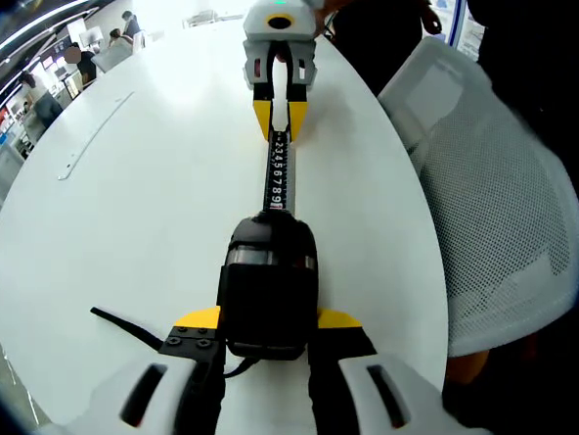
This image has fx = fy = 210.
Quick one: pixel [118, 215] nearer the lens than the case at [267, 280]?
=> Nope.
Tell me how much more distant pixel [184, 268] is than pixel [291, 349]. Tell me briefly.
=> Around 8 cm deeper.
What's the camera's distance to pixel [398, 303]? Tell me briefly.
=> Around 16 cm.
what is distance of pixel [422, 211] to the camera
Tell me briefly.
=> About 21 cm.
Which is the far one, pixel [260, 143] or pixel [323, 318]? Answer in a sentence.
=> It would be pixel [260, 143].
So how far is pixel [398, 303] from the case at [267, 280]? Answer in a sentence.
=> It comes to 15 cm.
